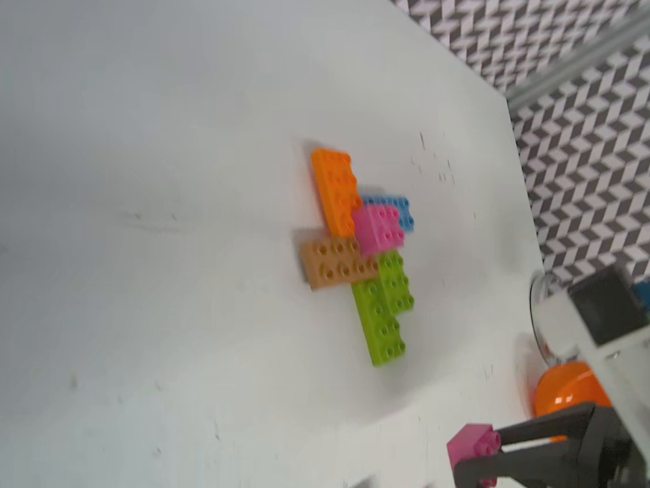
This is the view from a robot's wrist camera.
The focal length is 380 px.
Q: How much jaw opening does the pink square @ 378,231 require?
A: 11 centimetres
B: 6 centimetres
C: 4 centimetres
A: C
Q: What distance is the lime lego brick @ 393,279 from the camera at?
A: 88 centimetres
B: 53 centimetres
C: 19 centimetres
D: 32 centimetres
A: D
Q: Any idea how far the lime lego brick @ 393,279 is from the pink square @ 378,231?
A: 7 centimetres
B: 4 centimetres
A: B
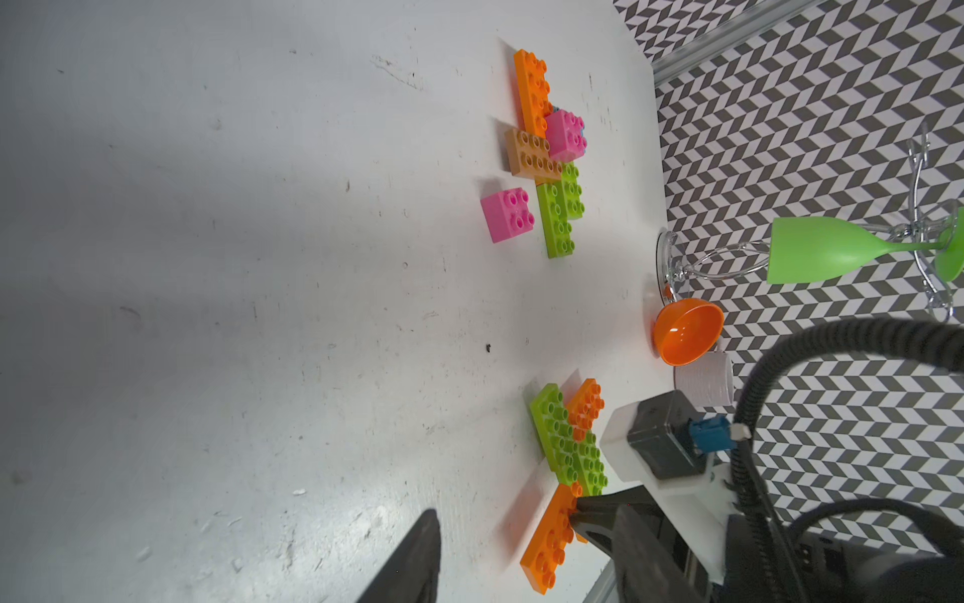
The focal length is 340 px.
Q: What distance is the pink square @ 510,220 from the camera at?
A: 25 centimetres
B: 37 centimetres
A: A
Q: Any idea how far the orange brick @ 530,68 is from the lime green lego brick @ 550,415?
A: 14 centimetres
B: 27 centimetres
A: B
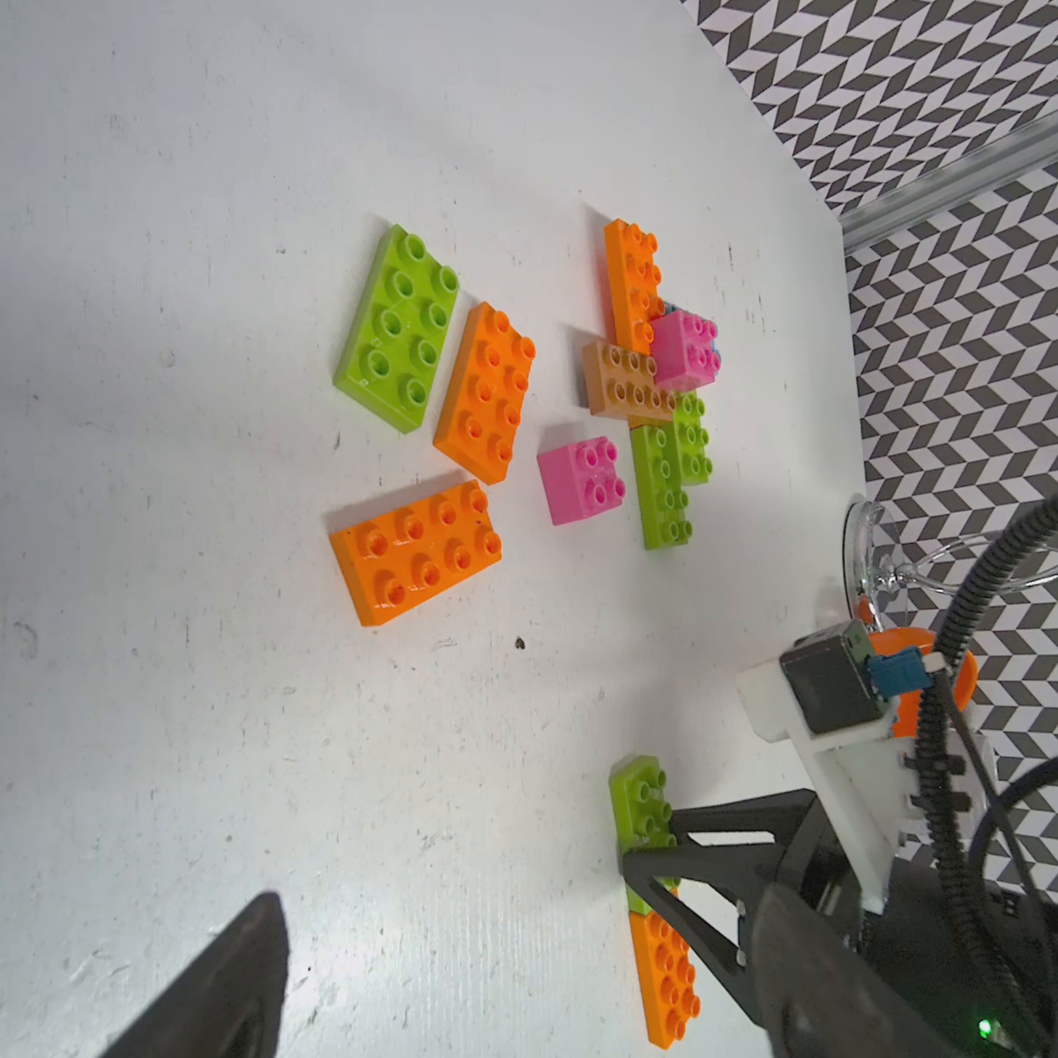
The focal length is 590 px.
Q: What distance is the pink square @ 580,479 from the camera at?
A: 14 centimetres
B: 27 centimetres
C: 8 centimetres
A: B
Q: Any idea how far the pink square @ 580,479 is from the lime green blade brick @ 386,372?
A: 18 centimetres
B: 10 centimetres
A: B
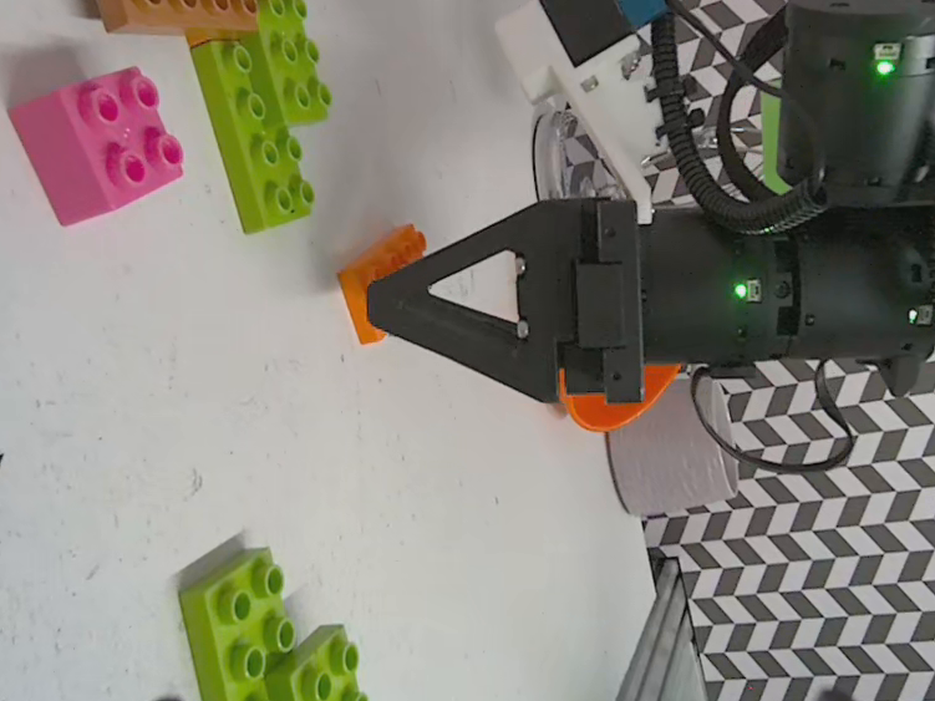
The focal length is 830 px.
Q: What distance is the pink square @ 101,150 from the camera at?
A: 39 centimetres
B: 22 centimetres
A: B
